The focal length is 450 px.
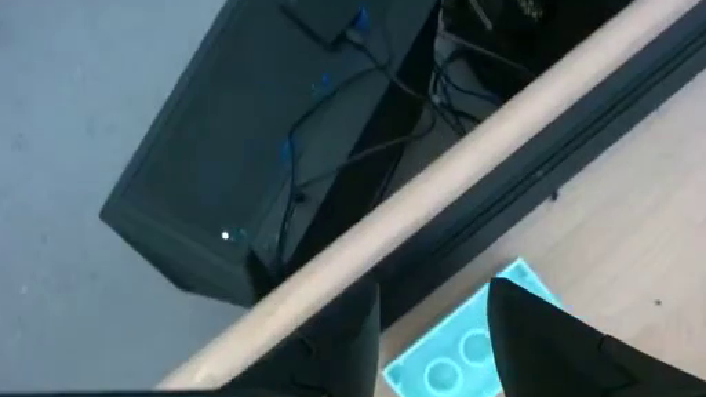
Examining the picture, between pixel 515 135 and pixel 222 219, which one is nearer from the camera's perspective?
pixel 515 135

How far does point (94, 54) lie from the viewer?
43.43 inches

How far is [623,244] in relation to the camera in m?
0.16

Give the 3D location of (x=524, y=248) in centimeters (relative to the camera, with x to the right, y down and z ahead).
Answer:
(6.4, 1.9, 16.2)

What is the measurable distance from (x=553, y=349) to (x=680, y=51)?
0.450 ft

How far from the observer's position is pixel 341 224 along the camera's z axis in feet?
1.98

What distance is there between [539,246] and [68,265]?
114.5 centimetres

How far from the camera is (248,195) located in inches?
21.09

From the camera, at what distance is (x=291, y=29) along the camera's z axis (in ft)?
1.82

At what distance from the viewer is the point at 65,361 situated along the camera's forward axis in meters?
1.02

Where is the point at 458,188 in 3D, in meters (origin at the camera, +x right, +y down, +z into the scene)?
(0.038, -0.004, 0.158)

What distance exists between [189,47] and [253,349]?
1061 millimetres

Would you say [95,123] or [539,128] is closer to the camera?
[539,128]

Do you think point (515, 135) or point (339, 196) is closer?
point (515, 135)

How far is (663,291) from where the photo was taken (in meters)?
0.15

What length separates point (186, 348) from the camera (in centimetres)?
99.8

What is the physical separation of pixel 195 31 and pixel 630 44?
109.3cm
